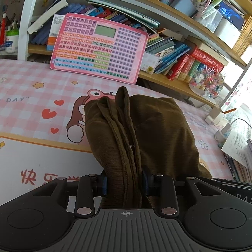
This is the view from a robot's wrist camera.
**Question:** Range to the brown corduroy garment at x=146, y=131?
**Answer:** 17.3 cm

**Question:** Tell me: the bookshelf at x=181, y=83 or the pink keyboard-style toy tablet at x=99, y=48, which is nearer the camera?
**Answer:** the pink keyboard-style toy tablet

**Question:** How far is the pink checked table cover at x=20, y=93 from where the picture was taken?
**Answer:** 29.5 cm

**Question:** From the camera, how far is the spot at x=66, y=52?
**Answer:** 41.2 cm

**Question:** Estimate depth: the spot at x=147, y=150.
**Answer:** 16.3 cm

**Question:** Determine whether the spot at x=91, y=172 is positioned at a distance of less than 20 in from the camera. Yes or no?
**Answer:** yes

